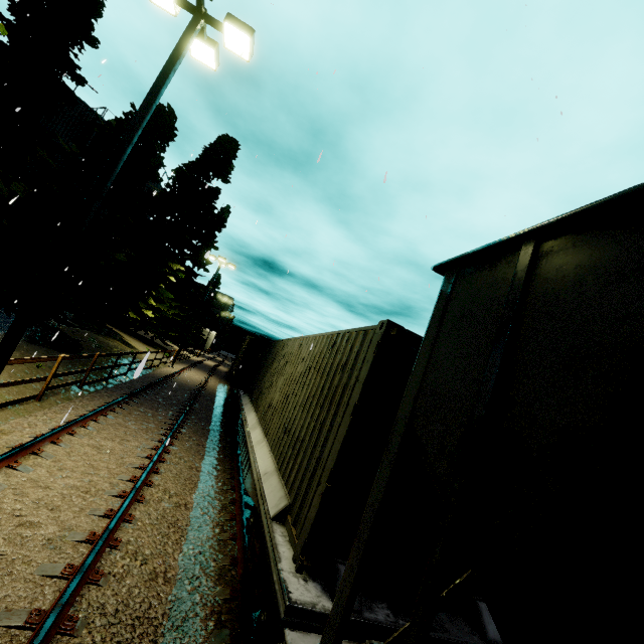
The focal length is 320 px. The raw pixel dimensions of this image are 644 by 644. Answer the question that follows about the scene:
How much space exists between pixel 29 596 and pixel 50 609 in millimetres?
331

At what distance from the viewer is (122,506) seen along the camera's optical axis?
5.17 meters

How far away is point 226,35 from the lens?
738 centimetres

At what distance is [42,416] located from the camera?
801cm

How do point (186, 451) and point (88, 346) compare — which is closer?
point (186, 451)

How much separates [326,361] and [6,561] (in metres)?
4.51

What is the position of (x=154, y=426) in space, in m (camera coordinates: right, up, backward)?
(-5.38, -3.34, -10.34)

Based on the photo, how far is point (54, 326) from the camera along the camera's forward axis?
16344 mm

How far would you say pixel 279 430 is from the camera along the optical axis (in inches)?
245

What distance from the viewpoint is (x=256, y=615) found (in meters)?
4.39

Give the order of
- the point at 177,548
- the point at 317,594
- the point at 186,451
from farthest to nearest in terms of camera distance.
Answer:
the point at 186,451, the point at 177,548, the point at 317,594

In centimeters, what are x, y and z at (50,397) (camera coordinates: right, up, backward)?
(-795, -223, -944)

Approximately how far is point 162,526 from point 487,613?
16.3ft

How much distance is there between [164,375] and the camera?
20.4 metres

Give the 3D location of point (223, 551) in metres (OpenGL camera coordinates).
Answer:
(-1.66, -3.88, -5.43)

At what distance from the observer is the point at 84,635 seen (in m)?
3.23

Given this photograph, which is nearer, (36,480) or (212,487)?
(36,480)

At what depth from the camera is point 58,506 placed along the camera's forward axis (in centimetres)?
494

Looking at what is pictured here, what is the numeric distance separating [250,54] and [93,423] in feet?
33.0

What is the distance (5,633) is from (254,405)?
24.8ft

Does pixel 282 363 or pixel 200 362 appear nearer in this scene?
pixel 282 363

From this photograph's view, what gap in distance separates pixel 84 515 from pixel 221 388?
2109cm

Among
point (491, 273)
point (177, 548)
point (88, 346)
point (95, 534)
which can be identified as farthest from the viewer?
point (88, 346)
